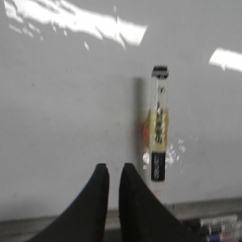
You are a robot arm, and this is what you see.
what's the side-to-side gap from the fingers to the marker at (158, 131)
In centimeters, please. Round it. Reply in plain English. The lateral offset of the marker at (158, 131) from the gripper fingertips is 4 cm to the right.
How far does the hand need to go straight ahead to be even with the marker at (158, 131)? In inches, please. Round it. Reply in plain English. Moving straight along its axis, the tool tip reaches the level of the marker at (158, 131) after 4 in.
